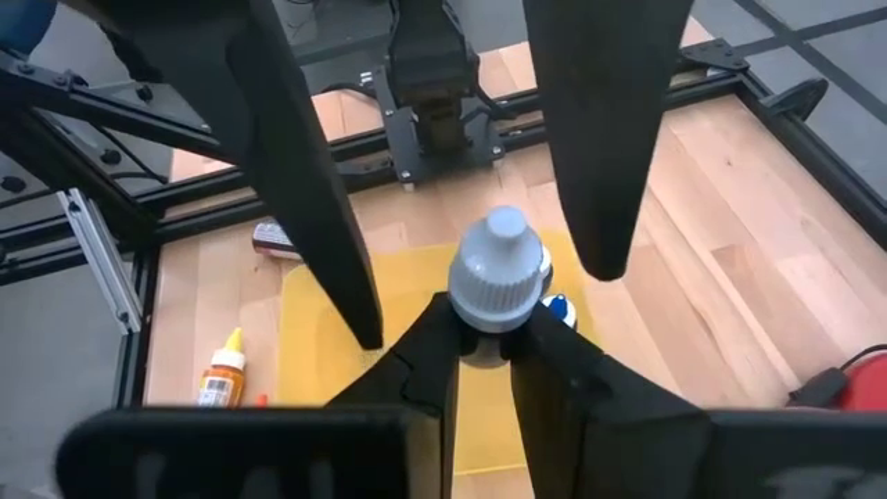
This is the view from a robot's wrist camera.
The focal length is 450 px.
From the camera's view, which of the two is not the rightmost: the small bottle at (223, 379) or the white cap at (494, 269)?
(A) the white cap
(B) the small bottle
(B)
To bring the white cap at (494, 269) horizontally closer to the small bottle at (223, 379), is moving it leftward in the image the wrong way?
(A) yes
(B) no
(B)
